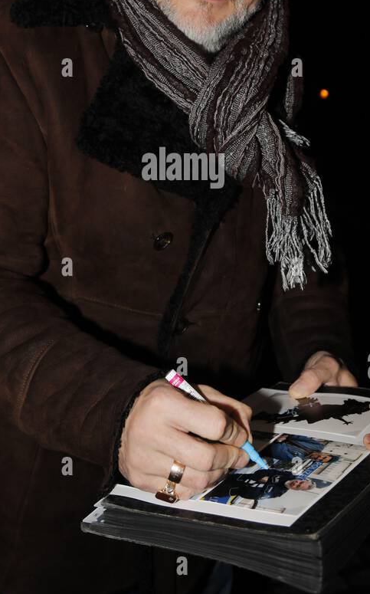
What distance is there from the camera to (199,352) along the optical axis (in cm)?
226

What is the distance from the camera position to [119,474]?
1.64 metres

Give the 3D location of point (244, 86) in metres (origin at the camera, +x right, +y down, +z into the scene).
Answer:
(0.18, -0.62, 2.12)

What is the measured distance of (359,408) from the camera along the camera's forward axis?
197 centimetres

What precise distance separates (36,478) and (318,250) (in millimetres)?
1114

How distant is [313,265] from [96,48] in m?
1.03

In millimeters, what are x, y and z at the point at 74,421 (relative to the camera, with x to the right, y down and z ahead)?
(-240, 267, 1642)

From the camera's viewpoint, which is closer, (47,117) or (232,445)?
(232,445)

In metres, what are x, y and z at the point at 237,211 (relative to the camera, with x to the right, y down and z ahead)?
(0.16, -0.26, 2.26)

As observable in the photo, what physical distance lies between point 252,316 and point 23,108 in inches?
38.6

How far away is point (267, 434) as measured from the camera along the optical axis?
181 cm

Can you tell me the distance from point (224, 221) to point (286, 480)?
893 mm

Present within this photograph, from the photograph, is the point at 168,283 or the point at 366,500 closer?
the point at 366,500

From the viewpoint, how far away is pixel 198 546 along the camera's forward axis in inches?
57.3

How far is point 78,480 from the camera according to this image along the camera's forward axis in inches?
84.6

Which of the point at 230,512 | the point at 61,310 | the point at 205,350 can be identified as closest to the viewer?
the point at 230,512

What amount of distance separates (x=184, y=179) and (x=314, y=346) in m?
0.73

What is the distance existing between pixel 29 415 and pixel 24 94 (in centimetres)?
81

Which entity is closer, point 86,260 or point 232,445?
point 232,445

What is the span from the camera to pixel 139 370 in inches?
64.3

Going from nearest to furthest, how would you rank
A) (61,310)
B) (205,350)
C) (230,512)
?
(230,512) < (61,310) < (205,350)

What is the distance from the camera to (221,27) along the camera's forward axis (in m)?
2.12

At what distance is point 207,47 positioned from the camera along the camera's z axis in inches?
84.6
